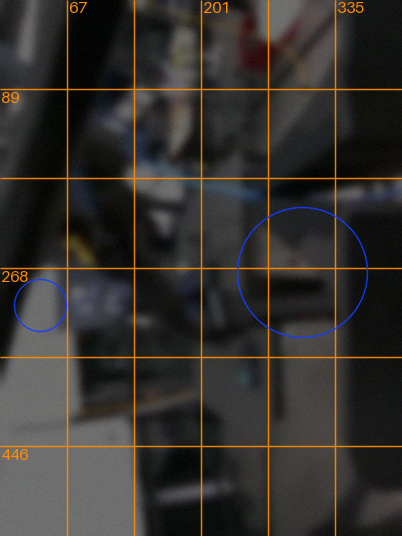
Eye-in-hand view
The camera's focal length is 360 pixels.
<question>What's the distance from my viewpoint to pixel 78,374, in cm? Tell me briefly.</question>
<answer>Pixel 78,374 sits 323 cm from the camera.</answer>
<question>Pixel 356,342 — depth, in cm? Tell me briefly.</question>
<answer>Pixel 356,342 lies at roughly 4 cm from the camera.</answer>
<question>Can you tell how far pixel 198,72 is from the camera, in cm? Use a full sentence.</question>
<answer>Relative to the camera, pixel 198,72 sits at a depth of 218 cm.</answer>
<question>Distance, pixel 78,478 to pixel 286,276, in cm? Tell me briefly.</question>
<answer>As the crow flies, pixel 78,478 to pixel 286,276 is 235 cm.</answer>
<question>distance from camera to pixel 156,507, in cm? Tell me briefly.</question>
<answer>Looking through the camera, pixel 156,507 is about 259 cm away.</answer>
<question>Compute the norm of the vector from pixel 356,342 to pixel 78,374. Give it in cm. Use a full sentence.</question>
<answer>The segment joining pixel 356,342 and pixel 78,374 has a length of 349 cm.</answer>
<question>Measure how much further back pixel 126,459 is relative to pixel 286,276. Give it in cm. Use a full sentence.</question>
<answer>The distance from the camera to pixel 126,459 minus the distance to pixel 286,276 comes out to 175 cm.</answer>
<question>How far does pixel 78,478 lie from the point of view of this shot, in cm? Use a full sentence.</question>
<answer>The estimated depth of pixel 78,478 from the camera is 259 cm.</answer>
